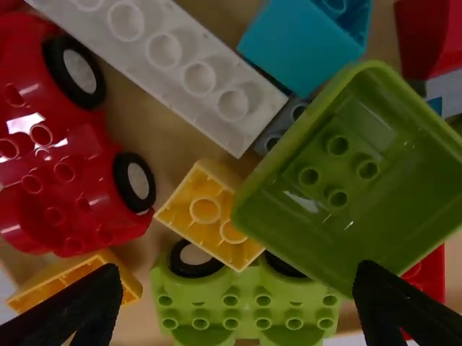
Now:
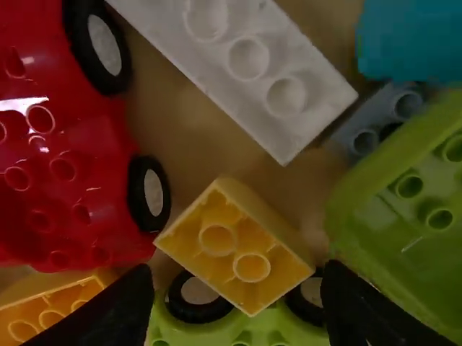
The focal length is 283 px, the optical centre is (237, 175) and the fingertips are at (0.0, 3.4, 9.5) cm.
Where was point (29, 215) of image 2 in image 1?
[45, 212]
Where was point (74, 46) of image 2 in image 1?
[54, 74]
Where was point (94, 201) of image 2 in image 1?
[91, 193]
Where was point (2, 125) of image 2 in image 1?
[13, 144]
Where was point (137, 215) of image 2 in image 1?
[127, 201]
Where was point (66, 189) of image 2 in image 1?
[68, 187]
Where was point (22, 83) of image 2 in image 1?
[23, 109]
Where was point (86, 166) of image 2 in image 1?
[81, 166]
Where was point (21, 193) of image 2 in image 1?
[36, 195]
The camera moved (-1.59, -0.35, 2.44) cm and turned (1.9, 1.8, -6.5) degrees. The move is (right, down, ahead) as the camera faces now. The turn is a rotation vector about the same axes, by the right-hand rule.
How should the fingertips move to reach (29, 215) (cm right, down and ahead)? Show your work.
In image 1: (45, 212)
Lens distortion: small
Without the rotation = (45, 212) rotated by (-1.9, -1.8, 6.5) degrees = (27, 199)
Disparity in y = 199 - 215 = -16 px
Pixels from centre = 199 - 175 = 24 px
Depth = (focal length * move down - pixels from centre * move ahead) / disparity = (283 * (-0.35) - 24 * 2.44) / (-16) = (-99.05 - 58.56) / (-16) = -157.61 / (-16) = 9.9 cm
Right of the camera = (x - centre x) * depth / focal length = (29 - 237) * 9.9 / 283 = -7.3 cm
Down from the camera = (y - centre y) * depth / focal length = (215 - 175) * 9.9 / 283 = 1.4 cm
Offset = (right, down, depth) - fingertips = (-7.3, 1.4, 9.9) - (0.0, 3.4, 9.5) = (-7.3, -2.0, 0.4) cm
Between the fingers? no
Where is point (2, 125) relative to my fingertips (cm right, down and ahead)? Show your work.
In image 1: (13, 144)
Lens distortion: small
Without the rotation = (13, 144) rotated by (-1.9, -1.8, 6.5) degrees = (4, 127)
Disparity in x = 4 - 2 = 2 px, too small to triangulate
Depth ≈ 8.3 cm
Right of the camera = (x - centre x) * depth / focal length = (2 - 237) * 8.3 / 283 = -6.9 cm
Down from the camera = (y - centre y) * depth / focal length = (125 - 175) * 8.3 / 283 = -1.5 cm
Offset = (right, down, depth) - fingertips = (-6.9, -1.5, 8.3) - (0.0, 3.4, 9.5) = (-6.9, -4.9, -1.2) cm
Between the fingers? no
